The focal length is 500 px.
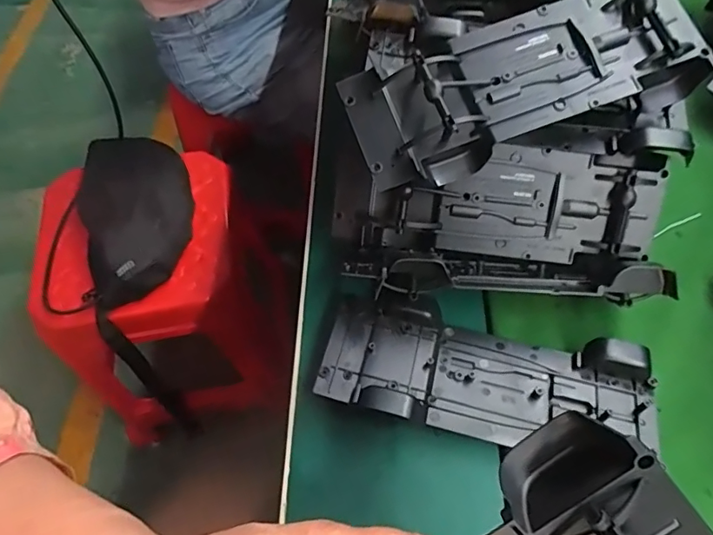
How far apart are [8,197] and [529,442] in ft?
5.048

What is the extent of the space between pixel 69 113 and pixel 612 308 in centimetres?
173.5

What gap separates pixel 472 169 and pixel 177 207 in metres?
0.493

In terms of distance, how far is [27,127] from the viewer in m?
1.508

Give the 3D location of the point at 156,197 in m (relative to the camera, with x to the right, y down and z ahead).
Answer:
(-0.265, -0.092, 0.664)

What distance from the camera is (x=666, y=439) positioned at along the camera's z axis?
11.39 inches

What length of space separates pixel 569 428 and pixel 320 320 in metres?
0.193

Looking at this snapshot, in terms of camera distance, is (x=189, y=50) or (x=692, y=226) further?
(x=189, y=50)

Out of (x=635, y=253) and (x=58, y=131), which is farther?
(x=58, y=131)

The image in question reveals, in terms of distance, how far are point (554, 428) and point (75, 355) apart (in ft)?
2.385

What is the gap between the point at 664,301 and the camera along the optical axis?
1.097 ft

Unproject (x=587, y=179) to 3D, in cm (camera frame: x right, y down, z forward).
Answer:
(13.8, -5.3, 30.0)

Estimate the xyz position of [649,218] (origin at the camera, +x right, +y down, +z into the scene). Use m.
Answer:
(0.176, -0.030, 0.302)

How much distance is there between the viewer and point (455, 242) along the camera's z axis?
317 mm

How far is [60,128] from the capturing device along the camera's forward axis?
60.79 inches

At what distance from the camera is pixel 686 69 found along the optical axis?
283 mm

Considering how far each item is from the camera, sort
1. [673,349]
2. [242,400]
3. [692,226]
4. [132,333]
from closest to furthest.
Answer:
[673,349]
[692,226]
[132,333]
[242,400]

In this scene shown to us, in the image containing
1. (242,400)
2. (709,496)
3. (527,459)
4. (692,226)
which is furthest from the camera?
(242,400)

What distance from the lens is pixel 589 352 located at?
1.002 feet

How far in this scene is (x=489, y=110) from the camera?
0.272 m

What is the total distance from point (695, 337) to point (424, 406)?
0.608ft

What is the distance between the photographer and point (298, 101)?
2.559ft

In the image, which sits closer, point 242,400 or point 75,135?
point 242,400
